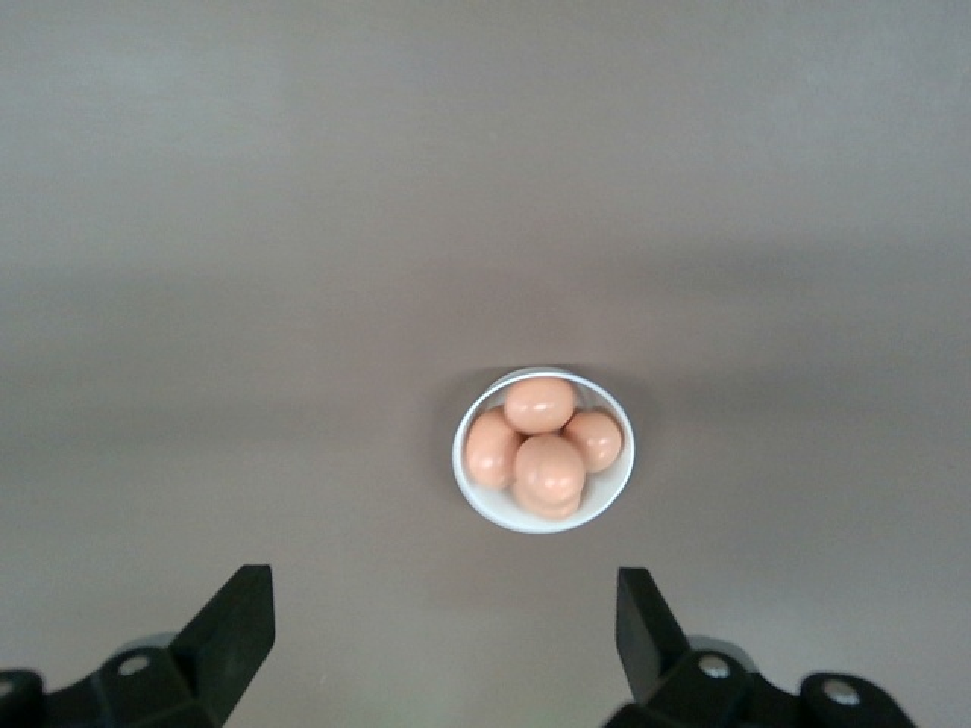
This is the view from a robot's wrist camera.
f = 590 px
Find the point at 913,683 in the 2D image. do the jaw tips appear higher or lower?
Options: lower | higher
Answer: higher
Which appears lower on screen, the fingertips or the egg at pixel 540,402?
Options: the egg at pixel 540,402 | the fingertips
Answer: the fingertips
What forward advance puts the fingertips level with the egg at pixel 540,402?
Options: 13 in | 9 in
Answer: 9 in
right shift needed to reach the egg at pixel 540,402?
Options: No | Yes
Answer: Yes
